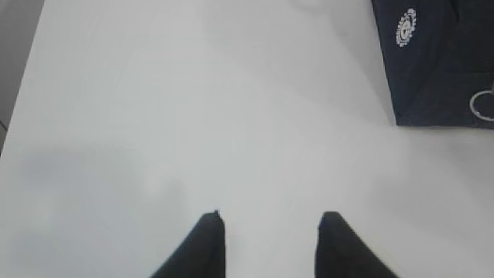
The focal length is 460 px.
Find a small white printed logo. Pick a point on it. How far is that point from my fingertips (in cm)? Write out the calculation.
Where the fingertips would meet: pixel (271, 260), depth ≈ 12.0 cm
Small white printed logo: pixel (405, 27), depth ≈ 43.8 cm
Forward = object depth - fingertip depth = 43.8 - 12.0 = 31.8 cm
Right of the fingertips ≈ 13.3 cm
Down from the fingertips ≈ -12.6 cm
Straight-line distance = √(forward² + right² + down²) = √(31.8² + 13.3² + (-12.6)²) = 36.7 cm
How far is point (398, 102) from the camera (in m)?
0.444
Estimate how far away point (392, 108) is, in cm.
46.1
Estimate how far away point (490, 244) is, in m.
0.376
